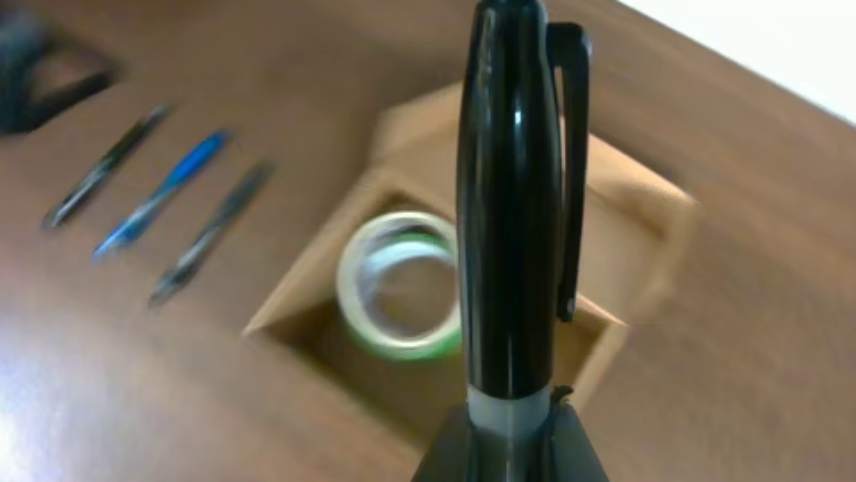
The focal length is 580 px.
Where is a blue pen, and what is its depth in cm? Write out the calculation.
Location: (136, 222)
Opposite edges: (107, 252), (225, 131)
Span in pixels = √((225 − 107)² + (252 − 131)²) = 169 px
True span ≈ 13.8 cm
Distance from the camera = focal length × true span / span in pixels = 580 × 13.8 / 169 = 47.4 cm
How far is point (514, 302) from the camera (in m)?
0.074
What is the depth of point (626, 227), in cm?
47.3
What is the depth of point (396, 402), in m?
0.437
